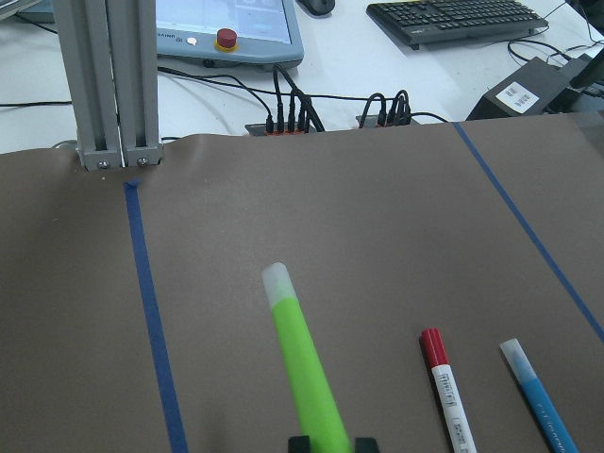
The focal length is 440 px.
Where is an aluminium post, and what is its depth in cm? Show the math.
Location: (109, 85)
Edge pixels: (68, 85), (156, 81)
Apparent size = √((156 - 68)² + (85 - 81)²) = 88 px
Actual size ≈ 6.3 cm
Distance = focal length · actual size / apparent size = 440 · 6.3 / 88 = 31.5 cm
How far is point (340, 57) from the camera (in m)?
0.769
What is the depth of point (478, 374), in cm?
36.6
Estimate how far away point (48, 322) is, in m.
0.307
